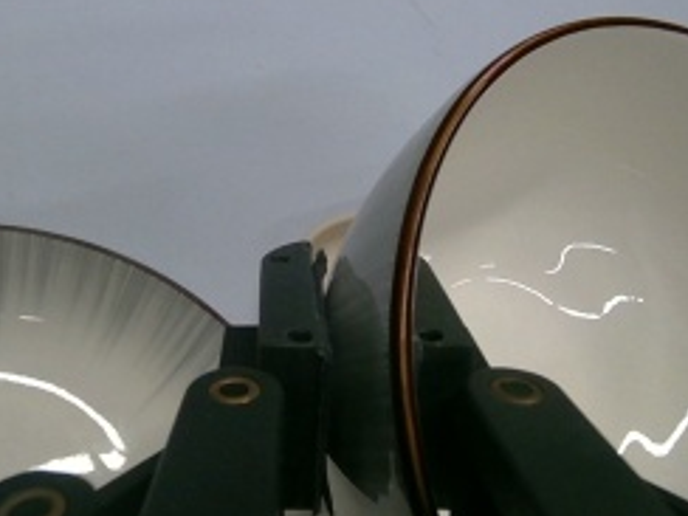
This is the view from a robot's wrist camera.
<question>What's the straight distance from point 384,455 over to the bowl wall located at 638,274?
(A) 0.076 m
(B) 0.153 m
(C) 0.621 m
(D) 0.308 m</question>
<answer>A</answer>
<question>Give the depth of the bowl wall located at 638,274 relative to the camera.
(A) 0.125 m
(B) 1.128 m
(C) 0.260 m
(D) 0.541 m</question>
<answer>A</answer>
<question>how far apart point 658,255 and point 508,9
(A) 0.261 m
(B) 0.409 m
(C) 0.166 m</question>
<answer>A</answer>
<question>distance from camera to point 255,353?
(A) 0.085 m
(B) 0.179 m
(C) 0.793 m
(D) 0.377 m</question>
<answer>A</answer>
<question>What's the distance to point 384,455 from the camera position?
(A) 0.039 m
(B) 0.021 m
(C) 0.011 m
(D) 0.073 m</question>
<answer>D</answer>
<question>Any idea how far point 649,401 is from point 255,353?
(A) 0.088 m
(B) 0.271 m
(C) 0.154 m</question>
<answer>A</answer>
